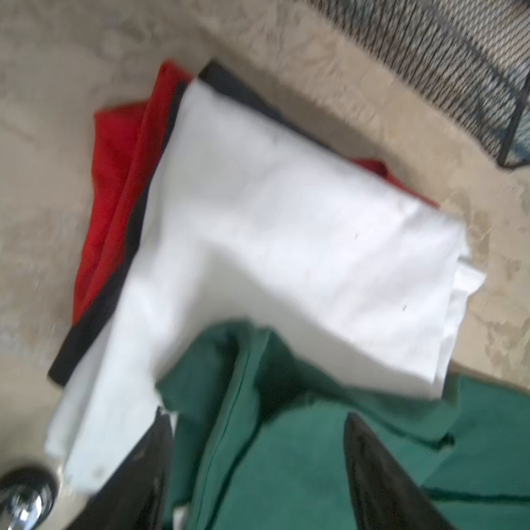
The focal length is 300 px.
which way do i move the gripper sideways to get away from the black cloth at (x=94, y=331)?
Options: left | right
right

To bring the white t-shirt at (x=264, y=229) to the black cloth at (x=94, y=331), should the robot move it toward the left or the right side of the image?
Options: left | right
left

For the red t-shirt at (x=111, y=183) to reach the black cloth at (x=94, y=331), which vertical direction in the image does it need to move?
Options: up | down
down

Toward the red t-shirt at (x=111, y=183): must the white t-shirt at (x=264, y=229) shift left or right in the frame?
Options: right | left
left

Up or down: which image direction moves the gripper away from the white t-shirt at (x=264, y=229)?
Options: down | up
down

